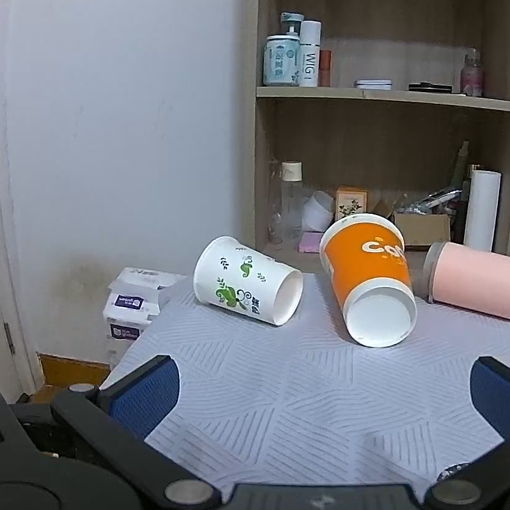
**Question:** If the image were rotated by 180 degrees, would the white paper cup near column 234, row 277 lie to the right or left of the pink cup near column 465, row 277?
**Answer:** right

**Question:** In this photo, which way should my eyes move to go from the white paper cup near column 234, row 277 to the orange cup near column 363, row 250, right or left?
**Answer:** right

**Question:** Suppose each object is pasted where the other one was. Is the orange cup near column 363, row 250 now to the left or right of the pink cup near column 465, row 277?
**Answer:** right

